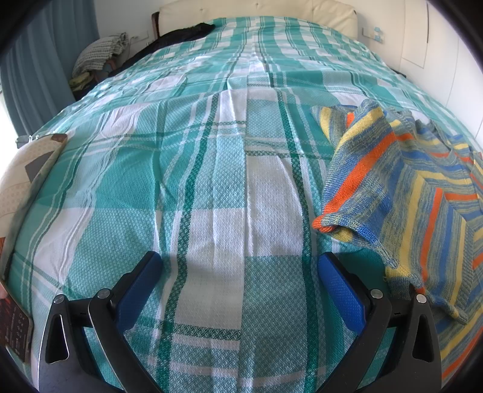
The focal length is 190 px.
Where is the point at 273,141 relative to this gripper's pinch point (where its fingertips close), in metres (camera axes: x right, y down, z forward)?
(0.028, -0.083, 0.015)

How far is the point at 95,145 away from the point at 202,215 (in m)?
0.184

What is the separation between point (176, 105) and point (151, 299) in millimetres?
198

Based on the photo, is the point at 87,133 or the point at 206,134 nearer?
the point at 206,134

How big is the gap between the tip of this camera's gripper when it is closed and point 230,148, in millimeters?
77

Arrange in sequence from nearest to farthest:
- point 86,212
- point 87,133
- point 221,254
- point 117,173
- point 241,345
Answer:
point 241,345 → point 221,254 → point 86,212 → point 117,173 → point 87,133

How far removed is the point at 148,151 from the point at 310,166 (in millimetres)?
138

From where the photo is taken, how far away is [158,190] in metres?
0.122

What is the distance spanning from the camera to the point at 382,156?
104 mm

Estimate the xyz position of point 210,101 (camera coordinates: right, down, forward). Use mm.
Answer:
(-32, -110, 186)

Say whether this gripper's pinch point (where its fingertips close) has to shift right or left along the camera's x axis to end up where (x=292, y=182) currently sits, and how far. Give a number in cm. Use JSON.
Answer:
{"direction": "right", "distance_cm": 3.5}

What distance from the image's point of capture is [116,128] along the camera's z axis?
18.4 centimetres

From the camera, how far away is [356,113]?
4.87 inches

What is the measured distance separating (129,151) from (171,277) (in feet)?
0.431

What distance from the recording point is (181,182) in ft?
0.409

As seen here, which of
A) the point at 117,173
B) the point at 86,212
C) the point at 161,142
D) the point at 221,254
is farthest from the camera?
the point at 161,142

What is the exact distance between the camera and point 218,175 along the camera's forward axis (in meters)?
0.126

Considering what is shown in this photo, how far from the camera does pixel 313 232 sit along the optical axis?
0.318 feet

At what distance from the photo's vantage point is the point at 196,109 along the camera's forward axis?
18.2 cm

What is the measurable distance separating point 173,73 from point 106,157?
33.5 cm

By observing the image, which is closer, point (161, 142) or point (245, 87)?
point (161, 142)

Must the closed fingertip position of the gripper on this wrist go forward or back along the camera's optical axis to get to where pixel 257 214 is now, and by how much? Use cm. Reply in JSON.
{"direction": "back", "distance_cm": 2.4}

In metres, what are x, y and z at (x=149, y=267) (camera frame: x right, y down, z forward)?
(-0.044, 0.033, 0.081)

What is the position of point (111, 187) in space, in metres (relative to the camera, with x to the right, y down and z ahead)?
(-0.107, -0.011, 0.129)

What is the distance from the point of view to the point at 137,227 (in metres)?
0.105

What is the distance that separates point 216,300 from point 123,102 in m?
0.353

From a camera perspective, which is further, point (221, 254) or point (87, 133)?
point (87, 133)
